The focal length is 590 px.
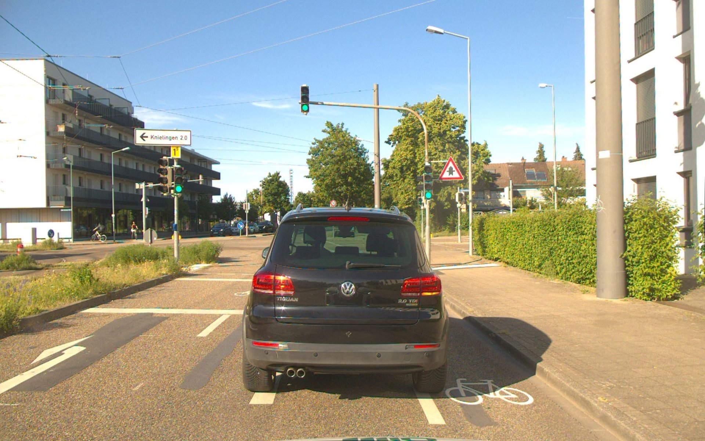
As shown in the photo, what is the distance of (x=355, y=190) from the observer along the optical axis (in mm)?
70371

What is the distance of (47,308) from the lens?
31.2 ft

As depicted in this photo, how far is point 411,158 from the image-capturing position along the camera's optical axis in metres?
48.9

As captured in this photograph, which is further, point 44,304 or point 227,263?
point 227,263

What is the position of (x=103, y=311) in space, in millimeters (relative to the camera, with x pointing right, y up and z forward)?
(-4260, -1499, 9902)

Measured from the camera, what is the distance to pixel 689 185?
15.3 meters

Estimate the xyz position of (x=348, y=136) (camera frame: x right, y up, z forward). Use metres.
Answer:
(-1.13, 8.93, 68.98)

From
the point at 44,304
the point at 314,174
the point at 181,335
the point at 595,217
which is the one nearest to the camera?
the point at 181,335

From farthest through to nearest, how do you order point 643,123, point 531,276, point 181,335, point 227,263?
point 227,263
point 643,123
point 531,276
point 181,335

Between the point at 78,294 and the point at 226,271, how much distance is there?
7903mm

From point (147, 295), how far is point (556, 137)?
25.1 m

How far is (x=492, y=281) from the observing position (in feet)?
46.7

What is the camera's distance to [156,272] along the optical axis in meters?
15.2

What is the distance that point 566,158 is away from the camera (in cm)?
7666

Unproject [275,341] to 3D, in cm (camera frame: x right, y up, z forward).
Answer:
(-65, -94, 468)

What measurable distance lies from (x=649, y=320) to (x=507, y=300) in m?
2.94

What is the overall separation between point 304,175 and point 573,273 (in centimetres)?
5786

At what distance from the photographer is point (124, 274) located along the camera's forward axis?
13.7 meters

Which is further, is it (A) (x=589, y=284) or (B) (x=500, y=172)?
(B) (x=500, y=172)

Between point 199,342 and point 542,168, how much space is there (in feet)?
237

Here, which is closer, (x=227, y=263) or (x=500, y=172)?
(x=227, y=263)

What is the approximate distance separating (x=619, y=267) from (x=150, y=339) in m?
8.04

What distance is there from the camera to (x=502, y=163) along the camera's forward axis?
77310mm
